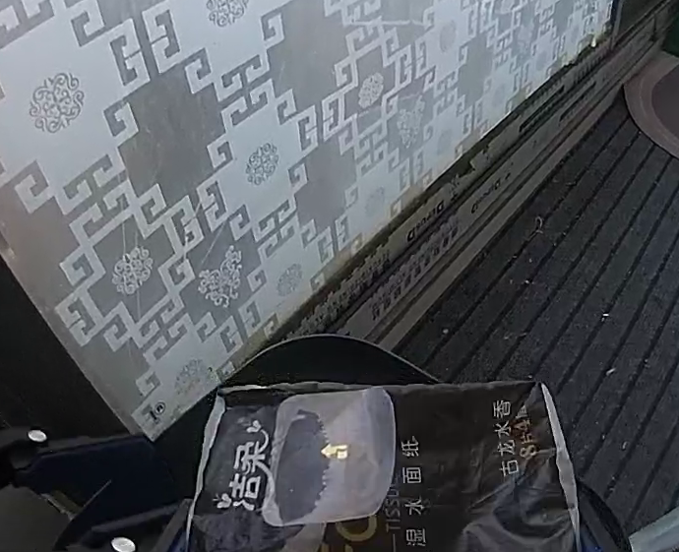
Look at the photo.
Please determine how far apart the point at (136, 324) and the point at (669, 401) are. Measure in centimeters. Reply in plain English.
Estimated: 52.7 centimeters.
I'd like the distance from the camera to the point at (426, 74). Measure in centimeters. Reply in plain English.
I'd say 49.3 centimeters.
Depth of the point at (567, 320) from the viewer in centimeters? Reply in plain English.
64.5 centimeters.
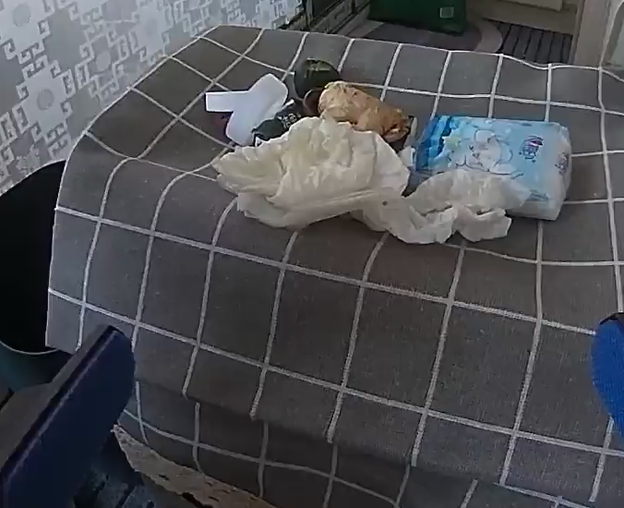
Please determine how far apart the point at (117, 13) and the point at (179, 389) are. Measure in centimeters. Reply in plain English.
Estimated: 64.7 centimeters.
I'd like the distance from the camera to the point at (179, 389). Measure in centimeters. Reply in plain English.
I'd say 23.0 centimeters.
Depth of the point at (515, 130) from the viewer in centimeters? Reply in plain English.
25.6 centimeters.
